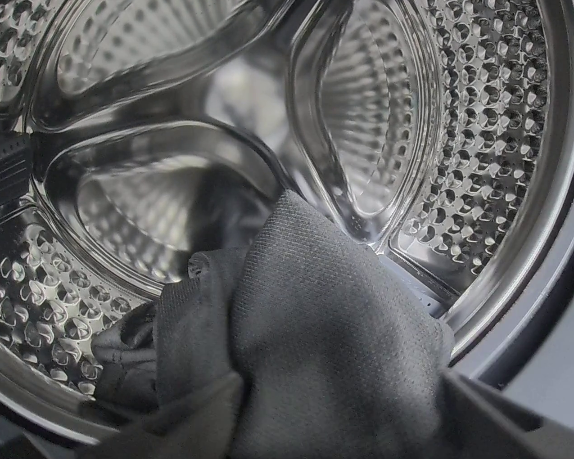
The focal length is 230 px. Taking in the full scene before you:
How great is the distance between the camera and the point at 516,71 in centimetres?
13.2

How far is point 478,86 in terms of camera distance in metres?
0.181

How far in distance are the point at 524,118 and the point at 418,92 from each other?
0.158m

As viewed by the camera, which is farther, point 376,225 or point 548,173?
point 376,225

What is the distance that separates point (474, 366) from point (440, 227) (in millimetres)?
206

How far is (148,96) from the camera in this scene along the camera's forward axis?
19.6cm

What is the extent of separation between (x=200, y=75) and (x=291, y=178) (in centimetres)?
13.5

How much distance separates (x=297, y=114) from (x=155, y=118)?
13.8cm

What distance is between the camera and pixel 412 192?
0.300 metres

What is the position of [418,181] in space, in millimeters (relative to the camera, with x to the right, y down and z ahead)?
(181, -72, 293)

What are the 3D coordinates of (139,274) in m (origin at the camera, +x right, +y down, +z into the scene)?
(-0.185, 0.052, 0.273)

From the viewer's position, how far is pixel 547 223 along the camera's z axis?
0.244 feet

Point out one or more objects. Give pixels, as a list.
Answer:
- drum (176, 22)

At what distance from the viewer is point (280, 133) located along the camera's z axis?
0.752 feet

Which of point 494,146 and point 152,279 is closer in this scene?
point 494,146

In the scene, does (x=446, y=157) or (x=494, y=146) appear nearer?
(x=494, y=146)

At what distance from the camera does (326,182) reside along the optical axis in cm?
26.7

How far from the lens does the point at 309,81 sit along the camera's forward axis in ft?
0.703
